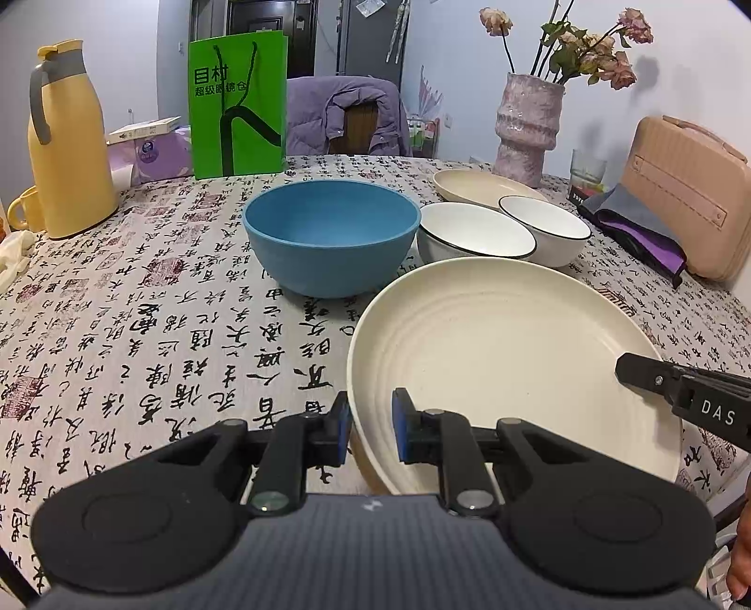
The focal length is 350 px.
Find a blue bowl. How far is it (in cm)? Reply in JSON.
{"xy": [342, 255], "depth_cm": 23.6}
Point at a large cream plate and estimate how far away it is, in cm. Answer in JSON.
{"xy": [478, 187], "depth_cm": 59.0}
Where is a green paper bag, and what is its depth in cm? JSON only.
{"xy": [235, 75], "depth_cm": 47.2}
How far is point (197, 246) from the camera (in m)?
0.366
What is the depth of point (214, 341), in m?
0.252
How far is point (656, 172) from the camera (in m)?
0.480
